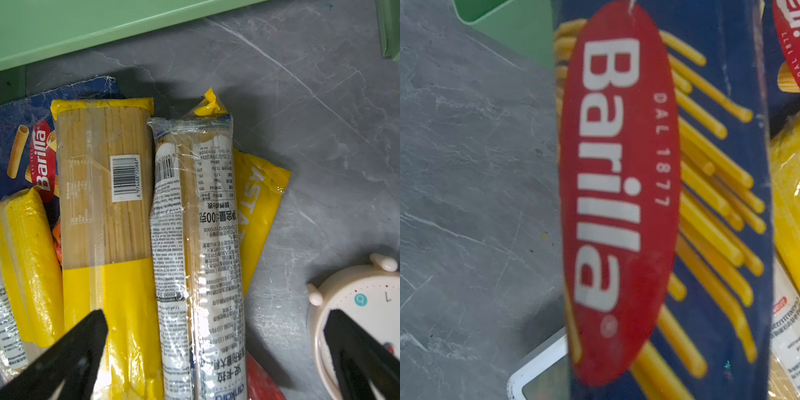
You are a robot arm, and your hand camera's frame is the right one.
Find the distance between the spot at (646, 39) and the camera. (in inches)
2.4 inches
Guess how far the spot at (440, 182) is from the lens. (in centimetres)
35.4 centimetres
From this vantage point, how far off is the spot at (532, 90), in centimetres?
32.5 centimetres
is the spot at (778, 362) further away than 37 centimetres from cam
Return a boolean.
False
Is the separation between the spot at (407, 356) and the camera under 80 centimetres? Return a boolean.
True
